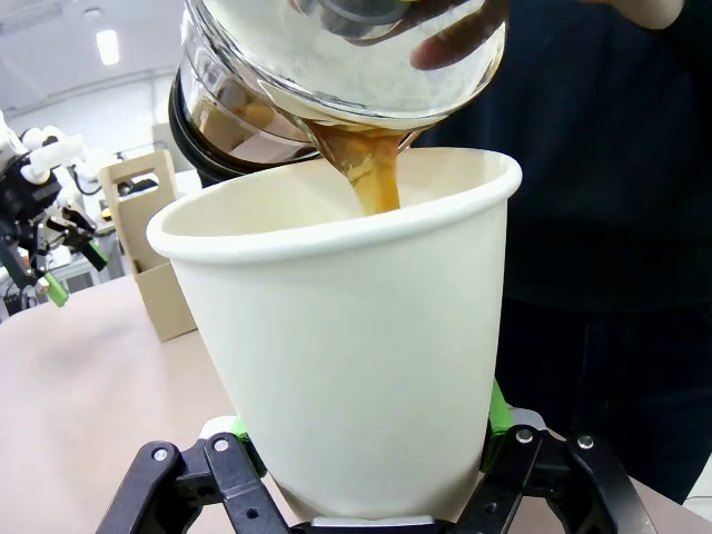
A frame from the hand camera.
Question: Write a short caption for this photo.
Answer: A person pours a drink into a cup held by a robot gripper.

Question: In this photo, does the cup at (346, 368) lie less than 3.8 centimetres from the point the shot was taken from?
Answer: nope

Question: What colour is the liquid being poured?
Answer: The liquid is amber brown.

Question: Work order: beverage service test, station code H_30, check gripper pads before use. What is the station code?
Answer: The station code is H_30.

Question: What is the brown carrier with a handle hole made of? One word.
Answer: Cardboard

